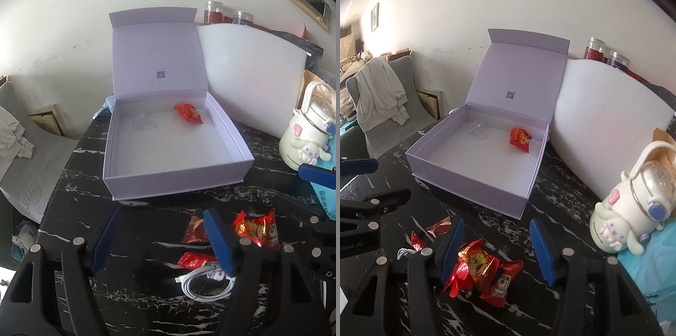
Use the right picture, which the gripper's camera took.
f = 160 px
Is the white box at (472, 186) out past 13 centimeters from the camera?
Yep
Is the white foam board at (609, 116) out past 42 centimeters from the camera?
Nope
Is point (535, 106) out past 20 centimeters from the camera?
Yep
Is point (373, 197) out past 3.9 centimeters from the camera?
Yep
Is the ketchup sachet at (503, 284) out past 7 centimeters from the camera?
Yep
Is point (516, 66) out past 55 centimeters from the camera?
Nope
